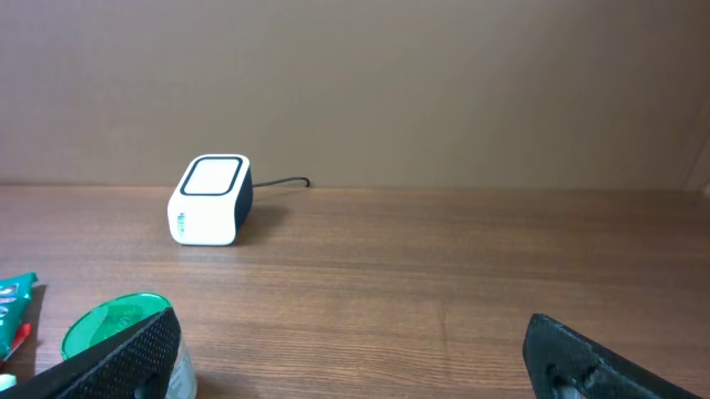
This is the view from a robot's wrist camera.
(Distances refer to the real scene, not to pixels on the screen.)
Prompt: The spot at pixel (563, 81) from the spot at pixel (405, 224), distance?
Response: Somewhere around 32.4 cm.

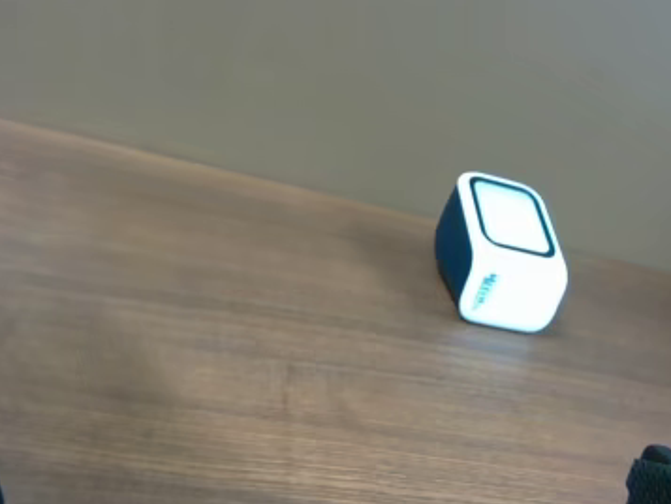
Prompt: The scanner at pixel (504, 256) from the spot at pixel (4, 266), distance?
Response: Somewhere around 36.4 cm.

